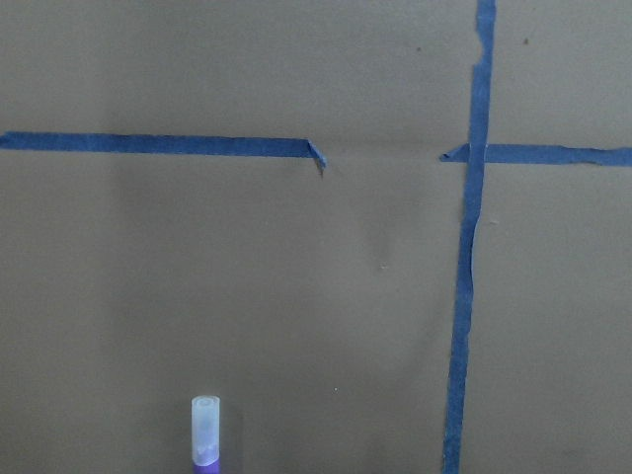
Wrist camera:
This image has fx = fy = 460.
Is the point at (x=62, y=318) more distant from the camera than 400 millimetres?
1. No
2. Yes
1

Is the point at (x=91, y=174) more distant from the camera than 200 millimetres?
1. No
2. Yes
2

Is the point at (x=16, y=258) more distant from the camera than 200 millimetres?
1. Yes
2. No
1

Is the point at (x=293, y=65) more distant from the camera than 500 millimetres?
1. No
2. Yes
1

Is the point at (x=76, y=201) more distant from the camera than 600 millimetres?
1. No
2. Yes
1

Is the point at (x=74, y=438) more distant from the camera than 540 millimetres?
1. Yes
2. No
2

